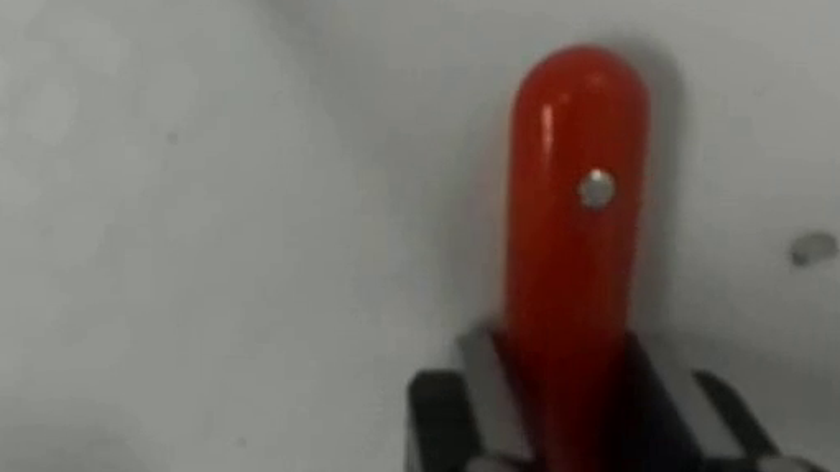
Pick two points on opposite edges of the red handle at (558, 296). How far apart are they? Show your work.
Real span ≈ 1.7 cm
Edge pixels: (504, 293), (631, 301)
Span in pixels = sqrt((631 - 504)^2 + (301 - 293)^2) = 127 px
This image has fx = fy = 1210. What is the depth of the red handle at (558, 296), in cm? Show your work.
Distance = focal length * real span / span in pixels = 1210 * 1.7 / 127 = 16.2 cm
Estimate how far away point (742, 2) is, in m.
0.157
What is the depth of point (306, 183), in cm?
16.8
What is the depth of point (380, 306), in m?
0.173
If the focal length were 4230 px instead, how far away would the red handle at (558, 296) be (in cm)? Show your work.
Distance = focal length * real span / span in pixels = 4230 * 1.7 / 127 = 56.6 cm
